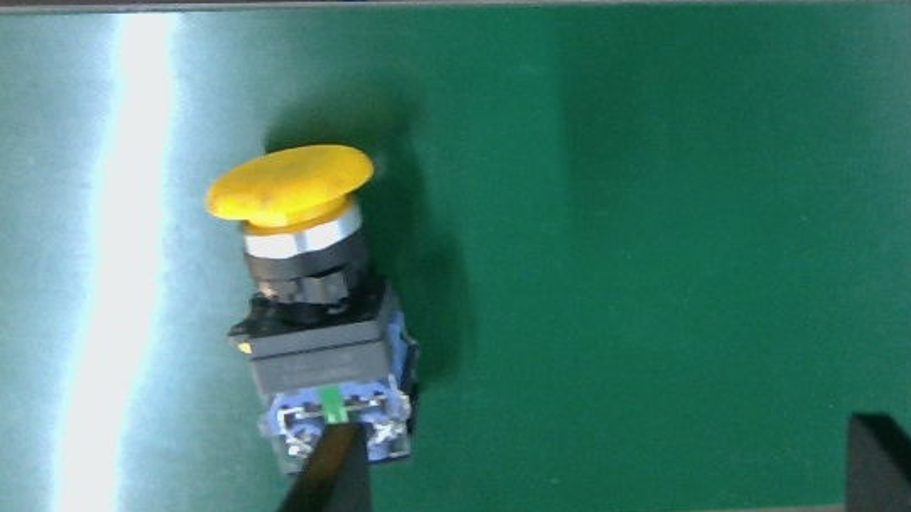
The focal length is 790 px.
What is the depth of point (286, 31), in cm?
20.1
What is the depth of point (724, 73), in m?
0.21
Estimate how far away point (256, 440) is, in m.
0.22
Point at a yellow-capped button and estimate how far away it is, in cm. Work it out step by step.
Pixel: (291, 188)
Edges: (210, 212), (372, 165)
Span in pixels = sqrt((372 - 210)^2 + (212 - 165)^2) = 169 px
Physical span: about 4.0 cm
Distance = focal length * physical span / span in pixels = 790 * 4.0 / 169 = 18.7 cm
